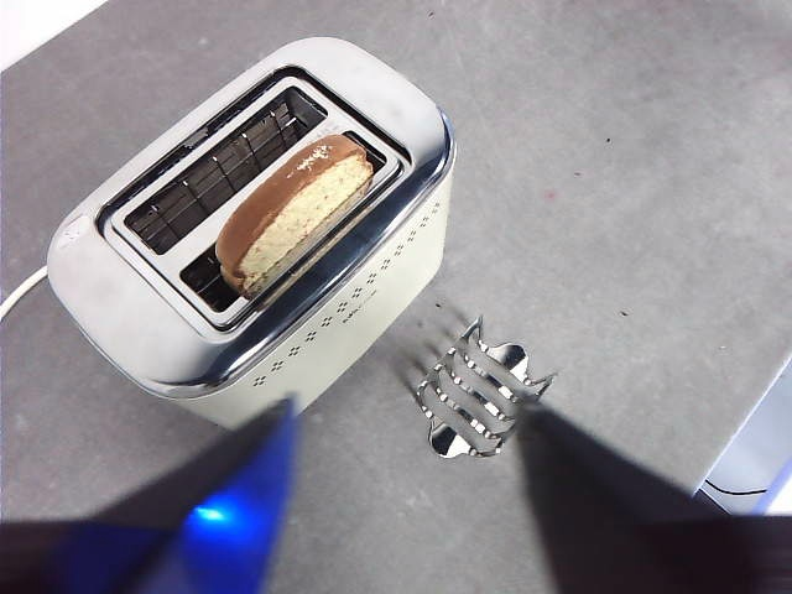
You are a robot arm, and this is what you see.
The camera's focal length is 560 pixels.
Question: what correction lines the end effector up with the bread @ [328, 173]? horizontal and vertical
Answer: Left 4.1 centimetres, up 2.9 centimetres

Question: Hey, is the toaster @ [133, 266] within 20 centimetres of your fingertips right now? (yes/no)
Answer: No

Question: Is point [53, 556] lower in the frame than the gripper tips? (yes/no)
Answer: Yes

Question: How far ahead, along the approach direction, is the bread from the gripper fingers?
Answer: Approx. 18.8 centimetres

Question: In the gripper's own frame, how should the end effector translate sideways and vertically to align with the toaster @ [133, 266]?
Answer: Left 15.9 centimetres, down 2.7 centimetres

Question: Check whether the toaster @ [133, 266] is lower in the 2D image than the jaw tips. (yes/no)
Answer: No

